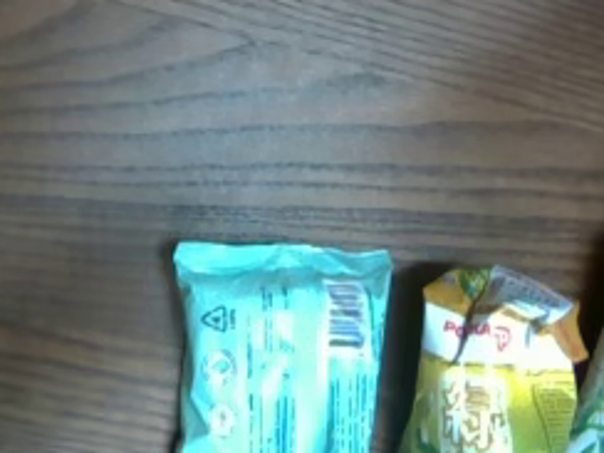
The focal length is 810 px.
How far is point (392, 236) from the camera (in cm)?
32.1
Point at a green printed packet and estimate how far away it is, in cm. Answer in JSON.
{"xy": [483, 444], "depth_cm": 27.7}
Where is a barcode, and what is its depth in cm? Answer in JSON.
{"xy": [347, 295], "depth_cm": 29.7}
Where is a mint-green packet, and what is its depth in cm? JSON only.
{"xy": [285, 303], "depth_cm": 28.9}
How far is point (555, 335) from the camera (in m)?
0.286
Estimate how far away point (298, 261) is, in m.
0.305
